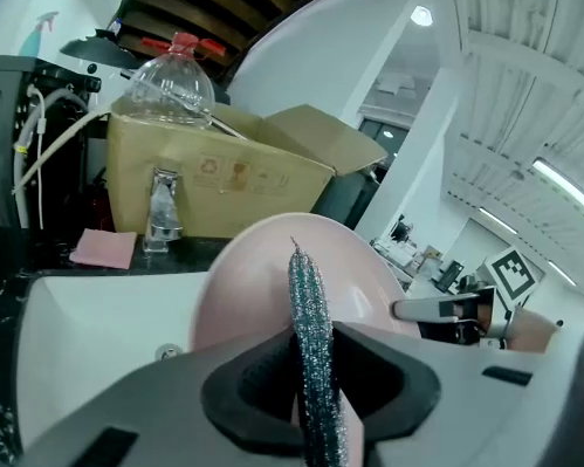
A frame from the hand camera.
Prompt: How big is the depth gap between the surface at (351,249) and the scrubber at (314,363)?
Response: 5.1 inches

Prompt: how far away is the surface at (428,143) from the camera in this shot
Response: 42.3 inches

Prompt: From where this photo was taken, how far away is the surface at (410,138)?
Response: 46.3 inches

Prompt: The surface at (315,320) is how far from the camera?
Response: 3.5 inches

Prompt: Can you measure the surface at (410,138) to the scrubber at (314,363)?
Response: 66.9 inches

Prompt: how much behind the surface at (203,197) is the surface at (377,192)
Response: 40.1 inches

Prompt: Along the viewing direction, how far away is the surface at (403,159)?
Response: 48.2 inches

